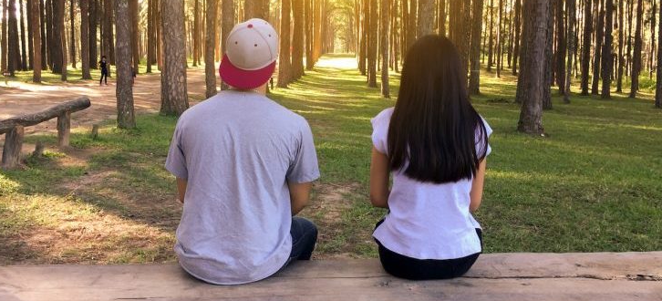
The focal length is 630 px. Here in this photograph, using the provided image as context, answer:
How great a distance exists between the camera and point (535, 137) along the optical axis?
585 inches

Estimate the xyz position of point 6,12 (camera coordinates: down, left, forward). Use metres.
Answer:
(-8.75, 20.52, 39.97)

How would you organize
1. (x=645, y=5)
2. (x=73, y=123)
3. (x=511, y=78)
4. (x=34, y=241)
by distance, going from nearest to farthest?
(x=34, y=241) < (x=73, y=123) < (x=511, y=78) < (x=645, y=5)

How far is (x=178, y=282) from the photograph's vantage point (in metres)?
3.12

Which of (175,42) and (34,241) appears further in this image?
(175,42)

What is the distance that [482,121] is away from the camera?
10.4 feet

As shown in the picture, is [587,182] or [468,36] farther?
[468,36]

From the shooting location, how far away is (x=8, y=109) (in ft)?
61.6

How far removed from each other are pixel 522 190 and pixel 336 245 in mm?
3657

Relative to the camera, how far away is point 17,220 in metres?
7.03

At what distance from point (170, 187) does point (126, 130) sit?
5791 mm

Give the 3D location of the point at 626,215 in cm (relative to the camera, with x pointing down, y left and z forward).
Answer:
(77, -347, 746)

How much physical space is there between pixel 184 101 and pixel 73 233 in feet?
37.1

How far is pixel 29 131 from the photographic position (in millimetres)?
14529

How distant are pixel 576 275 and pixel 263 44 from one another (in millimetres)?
1993

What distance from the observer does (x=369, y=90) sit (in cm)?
3147

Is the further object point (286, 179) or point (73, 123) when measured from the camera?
point (73, 123)

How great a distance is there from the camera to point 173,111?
689 inches

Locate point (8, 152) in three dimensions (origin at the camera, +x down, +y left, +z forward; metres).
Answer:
(0.03, 4.84, 9.48)

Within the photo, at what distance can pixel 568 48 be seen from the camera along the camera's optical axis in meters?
27.6

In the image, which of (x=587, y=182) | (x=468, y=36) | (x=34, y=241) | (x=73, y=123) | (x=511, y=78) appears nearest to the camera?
(x=34, y=241)

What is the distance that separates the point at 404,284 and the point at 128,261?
11.6 ft

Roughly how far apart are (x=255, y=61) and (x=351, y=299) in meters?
1.20
